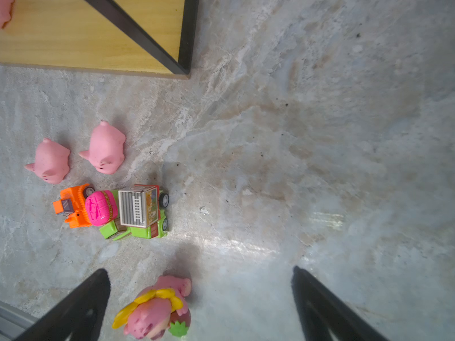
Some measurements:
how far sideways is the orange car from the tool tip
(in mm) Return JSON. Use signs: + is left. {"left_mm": 133}
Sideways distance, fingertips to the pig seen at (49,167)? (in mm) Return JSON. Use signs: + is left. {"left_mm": 162}
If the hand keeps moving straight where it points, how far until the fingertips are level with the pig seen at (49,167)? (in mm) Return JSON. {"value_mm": 127}
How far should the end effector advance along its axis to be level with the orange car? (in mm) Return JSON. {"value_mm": 101}
